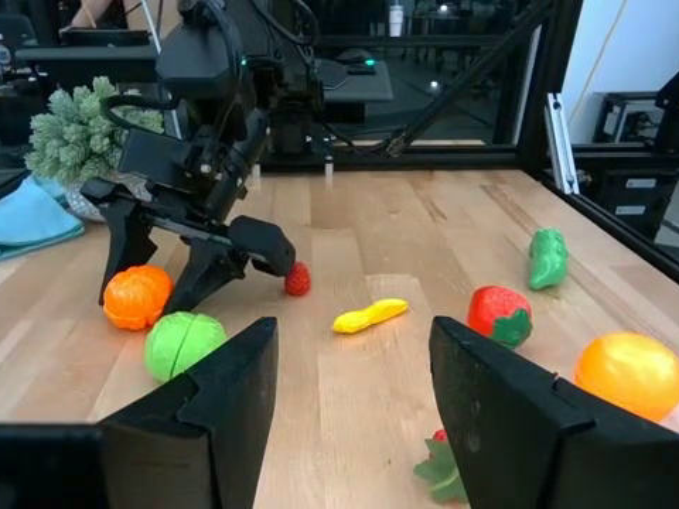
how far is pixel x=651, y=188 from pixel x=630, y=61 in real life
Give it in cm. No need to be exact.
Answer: 249 cm
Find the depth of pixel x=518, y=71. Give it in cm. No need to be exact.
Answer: 71 cm
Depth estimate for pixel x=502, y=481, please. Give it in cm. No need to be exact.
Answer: 7 cm
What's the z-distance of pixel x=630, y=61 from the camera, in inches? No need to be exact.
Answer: 105 in
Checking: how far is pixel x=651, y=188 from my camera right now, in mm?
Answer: 721 mm
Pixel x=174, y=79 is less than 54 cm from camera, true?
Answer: yes
